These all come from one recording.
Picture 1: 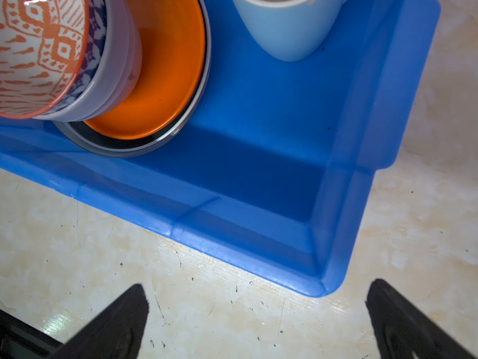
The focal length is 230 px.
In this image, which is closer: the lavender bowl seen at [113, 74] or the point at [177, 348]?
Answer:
The lavender bowl seen at [113, 74]
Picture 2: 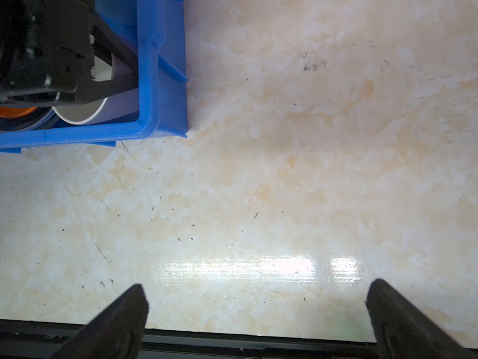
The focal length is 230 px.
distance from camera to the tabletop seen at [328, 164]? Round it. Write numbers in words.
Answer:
Twenty-five centimetres
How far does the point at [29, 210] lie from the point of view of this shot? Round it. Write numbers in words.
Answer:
Thirty-six centimetres
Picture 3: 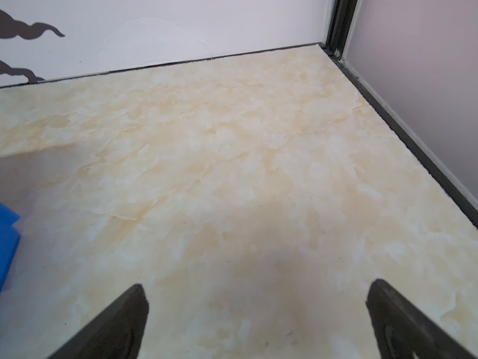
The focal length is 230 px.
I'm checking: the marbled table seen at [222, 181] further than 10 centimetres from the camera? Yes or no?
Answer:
Yes
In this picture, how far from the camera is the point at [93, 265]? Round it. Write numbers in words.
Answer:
Twenty-two centimetres
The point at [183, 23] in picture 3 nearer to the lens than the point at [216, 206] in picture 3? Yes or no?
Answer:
No
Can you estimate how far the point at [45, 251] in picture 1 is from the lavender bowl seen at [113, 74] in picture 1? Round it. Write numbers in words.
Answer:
Twenty-six centimetres
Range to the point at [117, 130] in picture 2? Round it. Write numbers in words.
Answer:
Twenty centimetres
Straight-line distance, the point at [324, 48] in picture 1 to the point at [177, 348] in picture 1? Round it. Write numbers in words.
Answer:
Thirty-four centimetres
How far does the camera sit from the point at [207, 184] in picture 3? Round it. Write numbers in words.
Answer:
Twenty-five centimetres
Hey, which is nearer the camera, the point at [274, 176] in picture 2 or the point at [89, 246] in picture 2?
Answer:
The point at [274, 176] in picture 2
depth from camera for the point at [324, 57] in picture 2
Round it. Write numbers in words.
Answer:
Twenty-five centimetres
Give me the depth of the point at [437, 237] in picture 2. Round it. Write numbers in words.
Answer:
Twenty-three centimetres
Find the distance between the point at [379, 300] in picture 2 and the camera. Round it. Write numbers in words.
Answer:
Nine centimetres
